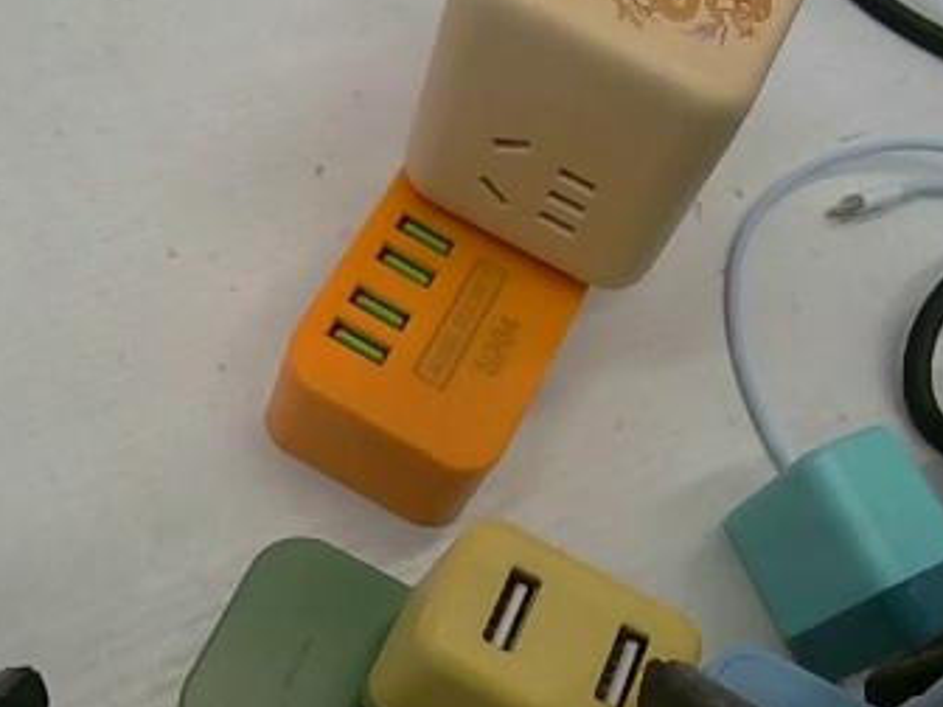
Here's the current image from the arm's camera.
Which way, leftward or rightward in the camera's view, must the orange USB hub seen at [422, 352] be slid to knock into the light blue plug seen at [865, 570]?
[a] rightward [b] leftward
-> a
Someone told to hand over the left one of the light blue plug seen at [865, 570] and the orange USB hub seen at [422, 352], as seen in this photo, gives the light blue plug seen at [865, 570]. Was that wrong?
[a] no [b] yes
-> b
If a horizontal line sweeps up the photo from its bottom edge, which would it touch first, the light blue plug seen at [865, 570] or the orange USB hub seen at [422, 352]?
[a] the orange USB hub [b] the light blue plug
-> b
